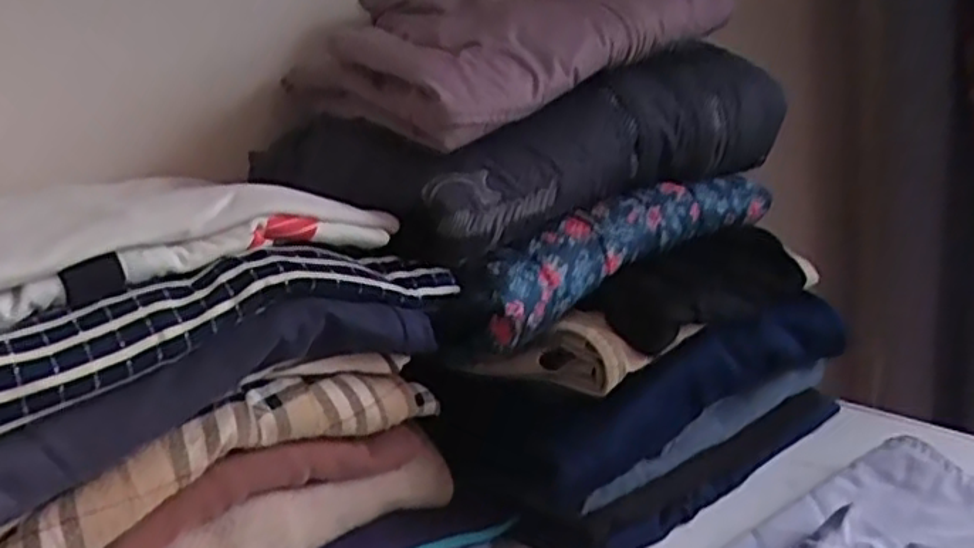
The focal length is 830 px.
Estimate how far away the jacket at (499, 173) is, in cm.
59.4
